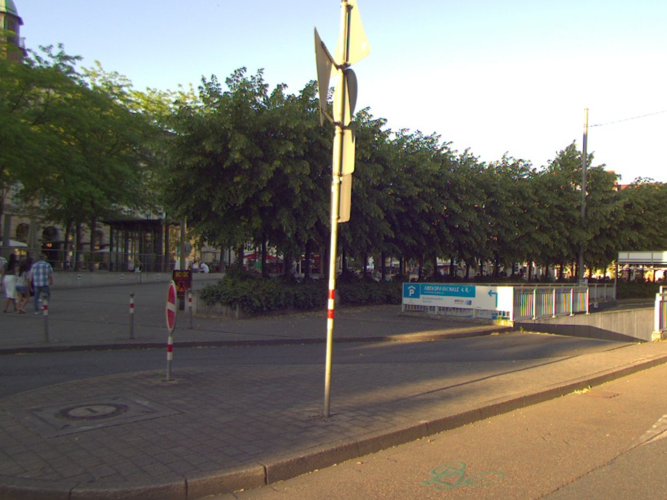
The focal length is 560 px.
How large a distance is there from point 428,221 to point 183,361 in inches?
708

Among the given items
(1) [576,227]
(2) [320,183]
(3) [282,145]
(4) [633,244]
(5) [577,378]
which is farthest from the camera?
(4) [633,244]

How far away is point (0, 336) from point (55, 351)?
2093 mm

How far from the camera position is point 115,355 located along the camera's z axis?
1013cm

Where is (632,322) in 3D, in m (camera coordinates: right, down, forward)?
(12.46, 2.90, 23.03)

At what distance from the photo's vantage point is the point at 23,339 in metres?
11.3

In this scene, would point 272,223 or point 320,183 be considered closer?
point 272,223

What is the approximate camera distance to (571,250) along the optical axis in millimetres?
31980

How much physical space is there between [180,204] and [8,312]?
18.9 feet

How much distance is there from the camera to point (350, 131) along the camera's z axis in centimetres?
563

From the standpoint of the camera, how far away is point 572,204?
3175cm

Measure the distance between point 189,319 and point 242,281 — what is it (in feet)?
8.36

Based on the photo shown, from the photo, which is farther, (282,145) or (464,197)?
(464,197)

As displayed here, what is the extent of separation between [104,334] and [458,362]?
7671 millimetres

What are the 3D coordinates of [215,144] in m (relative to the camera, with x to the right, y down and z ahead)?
(-3.15, -2.74, 15.42)

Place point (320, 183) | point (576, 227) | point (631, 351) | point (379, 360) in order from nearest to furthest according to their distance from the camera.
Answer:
point (379, 360) < point (631, 351) < point (320, 183) < point (576, 227)

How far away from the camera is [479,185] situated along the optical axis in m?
27.0

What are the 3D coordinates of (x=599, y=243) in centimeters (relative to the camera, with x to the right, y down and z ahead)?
(1588, -36, 3311)

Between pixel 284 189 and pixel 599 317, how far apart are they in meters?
12.5

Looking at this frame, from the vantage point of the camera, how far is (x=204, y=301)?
53.9 feet

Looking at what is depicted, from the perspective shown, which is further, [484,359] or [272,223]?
[272,223]

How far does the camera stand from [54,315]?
51.8 feet

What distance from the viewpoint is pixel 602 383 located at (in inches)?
327
